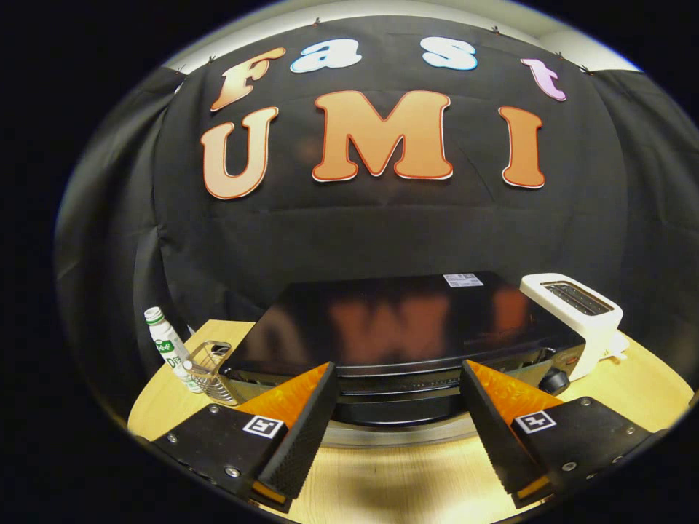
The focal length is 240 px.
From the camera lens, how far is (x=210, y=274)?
718mm

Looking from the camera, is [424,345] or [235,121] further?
[235,121]

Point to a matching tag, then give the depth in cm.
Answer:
(535, 421), 4.7 cm

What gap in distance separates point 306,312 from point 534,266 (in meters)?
0.66

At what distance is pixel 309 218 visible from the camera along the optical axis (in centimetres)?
59.2

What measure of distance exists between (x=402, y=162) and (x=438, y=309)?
17.56 inches

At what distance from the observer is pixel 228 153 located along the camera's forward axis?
564 millimetres

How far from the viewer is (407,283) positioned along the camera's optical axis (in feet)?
0.95

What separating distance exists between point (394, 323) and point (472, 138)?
1.879 feet

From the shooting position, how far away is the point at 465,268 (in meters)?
0.58

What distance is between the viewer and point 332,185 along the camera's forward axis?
1.821 feet

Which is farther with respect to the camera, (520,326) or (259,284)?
(259,284)

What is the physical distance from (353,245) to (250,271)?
33.3cm

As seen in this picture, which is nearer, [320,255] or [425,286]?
[425,286]

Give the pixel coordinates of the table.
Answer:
[395,480]

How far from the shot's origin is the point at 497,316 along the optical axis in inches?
7.26

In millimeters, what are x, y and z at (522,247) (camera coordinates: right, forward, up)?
(477, 539, 52)

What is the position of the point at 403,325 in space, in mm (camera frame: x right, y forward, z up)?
(46, 196, -63)

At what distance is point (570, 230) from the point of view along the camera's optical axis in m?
0.50
